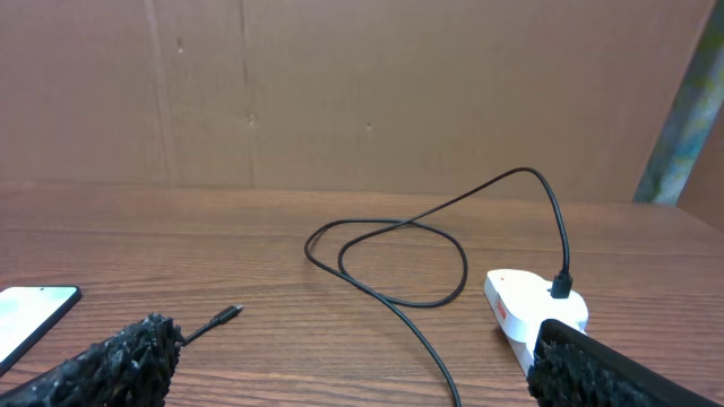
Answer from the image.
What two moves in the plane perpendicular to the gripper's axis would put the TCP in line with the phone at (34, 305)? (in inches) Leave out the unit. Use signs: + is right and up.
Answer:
[-12.2, -6.4]
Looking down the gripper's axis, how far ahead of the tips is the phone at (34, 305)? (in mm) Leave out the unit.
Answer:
200
